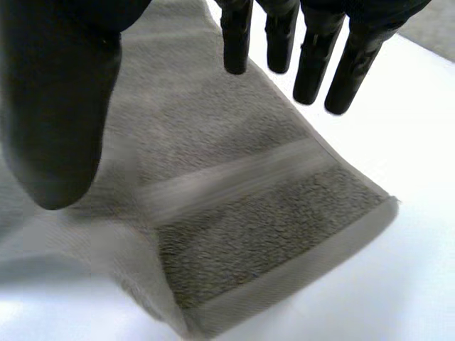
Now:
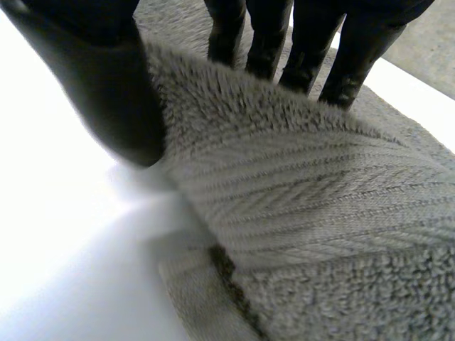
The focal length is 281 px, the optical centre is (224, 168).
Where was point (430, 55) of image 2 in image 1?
out of view
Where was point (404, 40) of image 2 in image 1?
out of view
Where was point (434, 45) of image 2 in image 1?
out of view
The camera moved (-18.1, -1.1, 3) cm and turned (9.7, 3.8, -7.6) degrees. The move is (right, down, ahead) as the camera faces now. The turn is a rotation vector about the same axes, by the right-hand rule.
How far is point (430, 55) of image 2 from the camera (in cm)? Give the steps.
Same point in image 1: out of view, so can't triangulate
Depth: about 56.3 cm
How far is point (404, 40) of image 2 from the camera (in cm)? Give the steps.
Same point in image 1: out of view, so can't triangulate
Depth: about 58.6 cm
